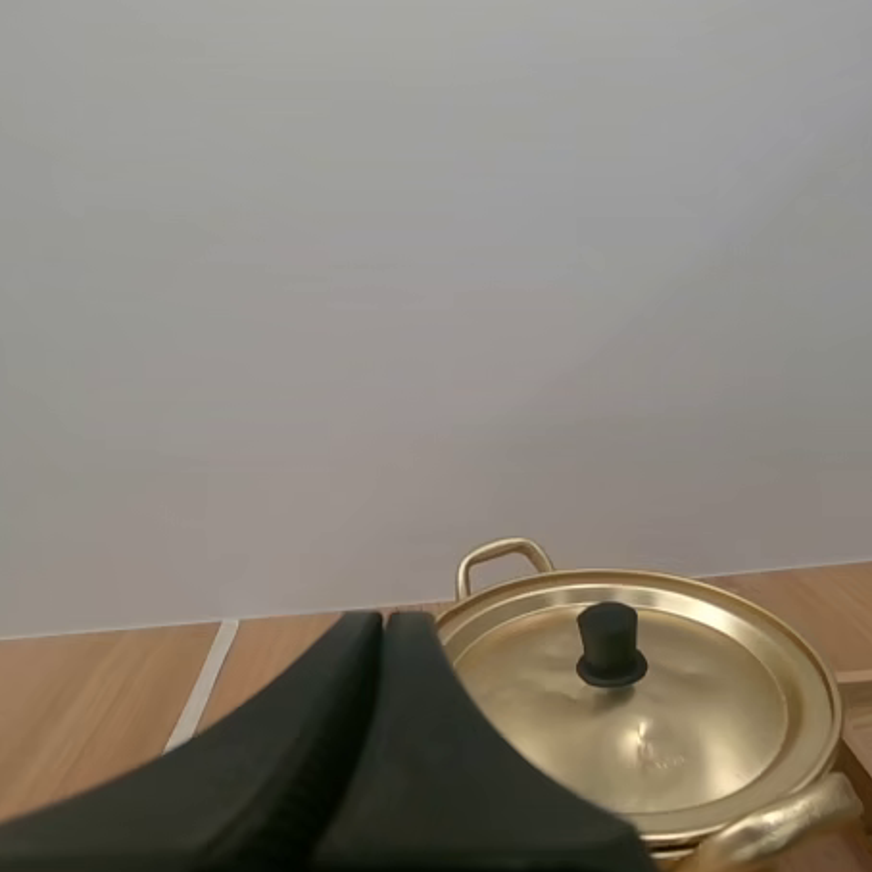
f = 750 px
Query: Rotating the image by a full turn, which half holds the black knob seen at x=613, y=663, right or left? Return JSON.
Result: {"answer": "right"}
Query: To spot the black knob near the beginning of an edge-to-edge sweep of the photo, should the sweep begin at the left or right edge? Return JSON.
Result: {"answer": "right"}
